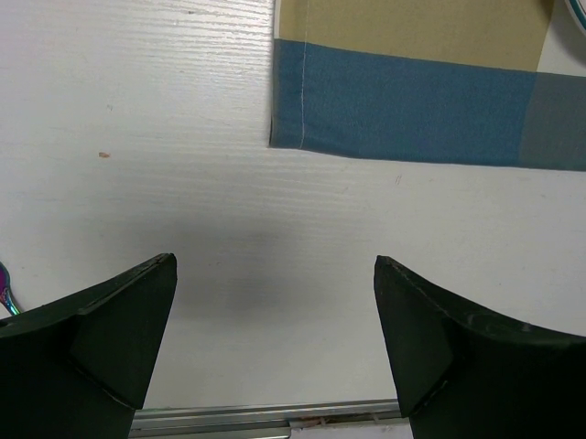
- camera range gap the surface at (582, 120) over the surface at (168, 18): 53 millimetres.
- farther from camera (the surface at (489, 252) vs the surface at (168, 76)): The surface at (489, 252).
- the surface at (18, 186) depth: 226 millimetres.
